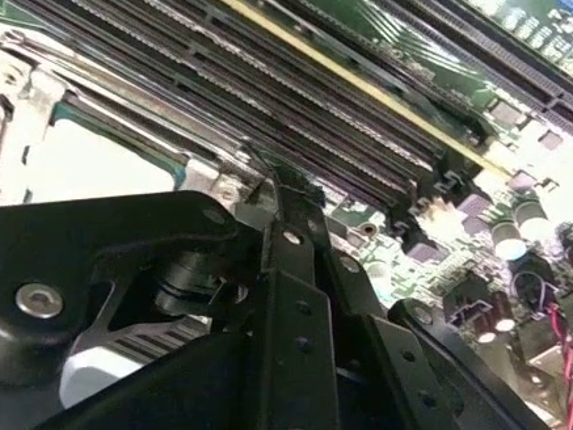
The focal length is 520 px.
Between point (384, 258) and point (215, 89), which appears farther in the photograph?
point (384, 258)

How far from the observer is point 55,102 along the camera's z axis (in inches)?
5.64

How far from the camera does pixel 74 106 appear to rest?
0.145 m

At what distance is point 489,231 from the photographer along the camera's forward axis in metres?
0.162

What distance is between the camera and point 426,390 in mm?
85

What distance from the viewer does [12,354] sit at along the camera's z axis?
63 mm

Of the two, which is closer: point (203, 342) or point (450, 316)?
point (203, 342)

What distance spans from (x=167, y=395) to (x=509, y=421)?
6.3 centimetres

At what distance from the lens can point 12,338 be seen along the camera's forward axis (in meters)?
0.062

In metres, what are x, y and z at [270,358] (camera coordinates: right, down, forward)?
(-0.002, 0.021, 0.075)

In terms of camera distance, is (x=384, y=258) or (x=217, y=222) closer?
(x=217, y=222)

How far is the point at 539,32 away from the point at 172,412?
0.116m

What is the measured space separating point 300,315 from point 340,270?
0.033 meters

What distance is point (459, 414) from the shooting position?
10.0 cm

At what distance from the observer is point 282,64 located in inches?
5.25

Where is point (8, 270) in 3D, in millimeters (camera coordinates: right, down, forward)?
(-38, 8, 69)

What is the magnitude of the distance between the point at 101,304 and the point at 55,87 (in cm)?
7.8

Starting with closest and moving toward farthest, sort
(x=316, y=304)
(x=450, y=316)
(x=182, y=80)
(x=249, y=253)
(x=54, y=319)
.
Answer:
(x=54, y=319) < (x=316, y=304) < (x=249, y=253) < (x=182, y=80) < (x=450, y=316)

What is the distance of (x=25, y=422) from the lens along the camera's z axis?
0.206ft

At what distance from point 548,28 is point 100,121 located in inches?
4.62

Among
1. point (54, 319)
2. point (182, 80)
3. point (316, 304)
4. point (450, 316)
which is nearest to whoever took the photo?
point (54, 319)

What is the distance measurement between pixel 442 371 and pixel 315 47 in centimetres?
8.1

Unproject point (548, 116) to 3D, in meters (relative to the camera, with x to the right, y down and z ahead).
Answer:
(0.062, -0.023, 0.127)
